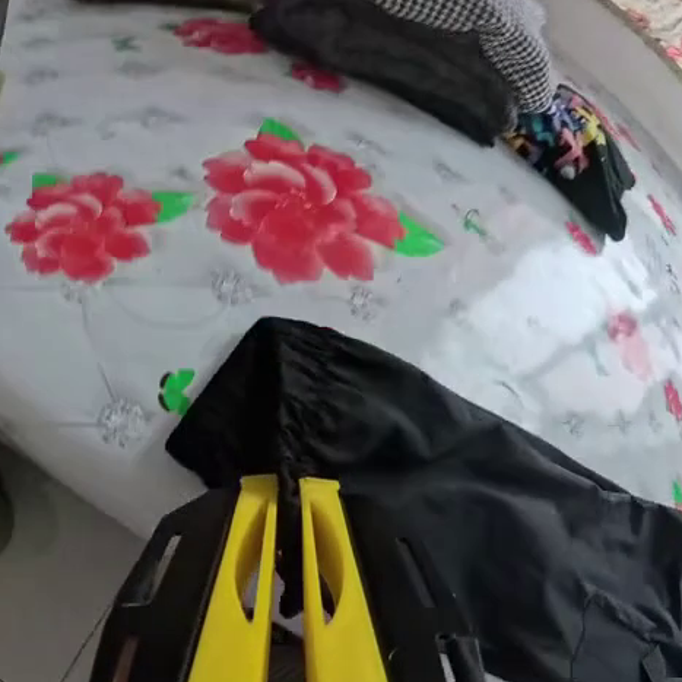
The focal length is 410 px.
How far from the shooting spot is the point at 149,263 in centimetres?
34.3

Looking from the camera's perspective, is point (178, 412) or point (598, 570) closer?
point (178, 412)

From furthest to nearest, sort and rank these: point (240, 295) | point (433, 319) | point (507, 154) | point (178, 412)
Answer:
1. point (507, 154)
2. point (433, 319)
3. point (240, 295)
4. point (178, 412)

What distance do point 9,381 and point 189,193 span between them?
0.24 m

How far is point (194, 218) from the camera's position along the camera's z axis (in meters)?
0.38

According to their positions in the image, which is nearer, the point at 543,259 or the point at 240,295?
the point at 240,295

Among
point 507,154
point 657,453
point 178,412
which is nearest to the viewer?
point 178,412

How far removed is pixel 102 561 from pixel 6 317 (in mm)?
975

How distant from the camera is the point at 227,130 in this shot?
1.503ft

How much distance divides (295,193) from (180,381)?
249 millimetres

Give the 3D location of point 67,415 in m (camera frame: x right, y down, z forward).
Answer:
(-0.200, 0.043, 0.259)

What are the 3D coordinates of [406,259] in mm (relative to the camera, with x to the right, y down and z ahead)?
(72, -92, 463)

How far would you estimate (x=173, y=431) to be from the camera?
0.901 ft

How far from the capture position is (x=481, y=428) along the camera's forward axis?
38.9 cm

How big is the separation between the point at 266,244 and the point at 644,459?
61.5 centimetres

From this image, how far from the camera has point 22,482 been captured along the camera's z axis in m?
0.90

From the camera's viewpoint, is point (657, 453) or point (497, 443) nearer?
point (497, 443)

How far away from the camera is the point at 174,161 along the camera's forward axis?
1.344ft

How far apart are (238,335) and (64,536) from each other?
1024mm

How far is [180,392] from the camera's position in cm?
29.6

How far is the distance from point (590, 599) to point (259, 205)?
0.57 m

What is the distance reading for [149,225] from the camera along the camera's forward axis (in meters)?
0.36

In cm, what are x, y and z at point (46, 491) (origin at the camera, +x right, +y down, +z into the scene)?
(-84.3, 37.1, 92.0)
